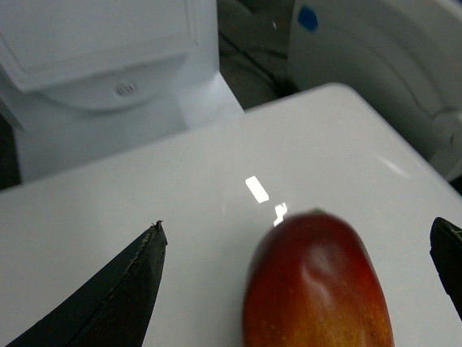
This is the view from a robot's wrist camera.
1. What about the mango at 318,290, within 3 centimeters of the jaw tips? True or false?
false
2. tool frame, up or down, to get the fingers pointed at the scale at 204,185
down
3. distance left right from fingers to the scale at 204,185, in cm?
left by 5.3 centimeters
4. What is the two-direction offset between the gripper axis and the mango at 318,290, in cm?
right by 1.2 centimeters, down by 4.1 centimeters
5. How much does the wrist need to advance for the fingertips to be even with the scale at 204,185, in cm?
11.6 centimeters
